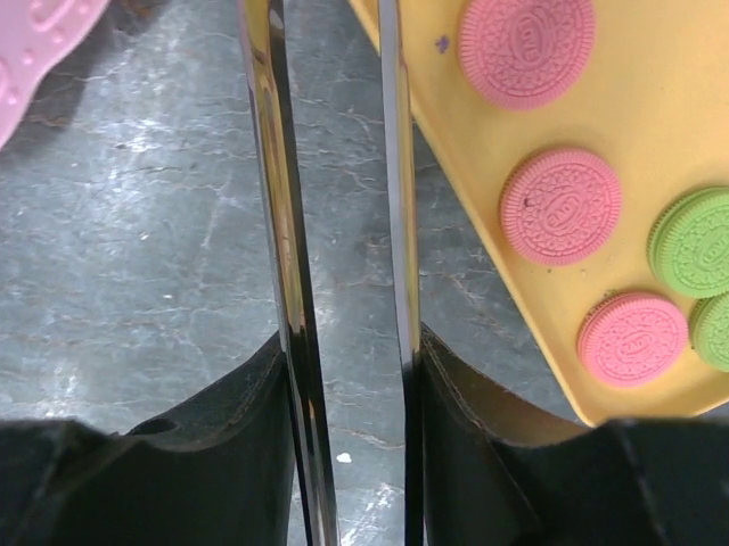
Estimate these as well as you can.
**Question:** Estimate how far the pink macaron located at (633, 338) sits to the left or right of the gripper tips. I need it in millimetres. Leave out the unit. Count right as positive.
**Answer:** 117

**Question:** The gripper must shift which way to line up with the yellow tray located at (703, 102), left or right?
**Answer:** right

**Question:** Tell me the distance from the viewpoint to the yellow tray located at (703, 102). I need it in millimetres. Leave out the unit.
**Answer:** 174

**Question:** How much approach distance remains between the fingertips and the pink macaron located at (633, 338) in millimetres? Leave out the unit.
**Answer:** 27

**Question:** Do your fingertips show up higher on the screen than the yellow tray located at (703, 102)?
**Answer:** no

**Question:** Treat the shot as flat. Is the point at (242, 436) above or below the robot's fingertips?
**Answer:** below

